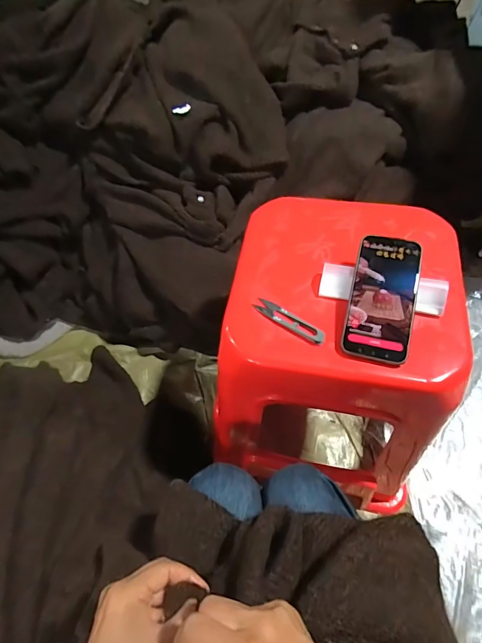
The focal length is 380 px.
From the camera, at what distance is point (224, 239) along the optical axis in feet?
2.921

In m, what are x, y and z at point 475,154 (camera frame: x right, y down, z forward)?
(0.567, -0.405, 0.927)

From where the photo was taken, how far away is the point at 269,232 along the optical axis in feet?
1.873

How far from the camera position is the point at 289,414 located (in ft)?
2.825

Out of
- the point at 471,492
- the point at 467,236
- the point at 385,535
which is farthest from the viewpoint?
the point at 467,236

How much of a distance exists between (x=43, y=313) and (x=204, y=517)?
83.1 cm

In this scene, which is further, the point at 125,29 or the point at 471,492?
the point at 125,29

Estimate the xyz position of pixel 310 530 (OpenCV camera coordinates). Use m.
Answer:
(0.078, 0.235, 0.429)

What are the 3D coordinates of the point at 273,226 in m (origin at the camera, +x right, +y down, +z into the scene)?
(0.049, -0.143, 0.577)

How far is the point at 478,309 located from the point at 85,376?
107.8 cm

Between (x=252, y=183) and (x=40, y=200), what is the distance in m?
0.536

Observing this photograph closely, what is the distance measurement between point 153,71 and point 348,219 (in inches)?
24.86

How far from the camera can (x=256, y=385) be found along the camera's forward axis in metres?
0.513

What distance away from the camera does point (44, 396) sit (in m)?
0.790

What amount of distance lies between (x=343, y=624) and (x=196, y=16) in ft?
3.648

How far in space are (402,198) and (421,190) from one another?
5.0 centimetres

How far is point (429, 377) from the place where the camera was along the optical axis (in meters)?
0.439

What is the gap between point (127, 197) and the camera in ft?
2.960

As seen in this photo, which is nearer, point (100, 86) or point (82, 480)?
point (82, 480)

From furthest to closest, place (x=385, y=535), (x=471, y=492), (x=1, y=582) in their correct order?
(x=471, y=492) → (x=1, y=582) → (x=385, y=535)

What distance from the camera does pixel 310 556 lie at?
0.411 m

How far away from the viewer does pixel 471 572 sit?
743 mm

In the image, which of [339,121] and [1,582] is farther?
[339,121]
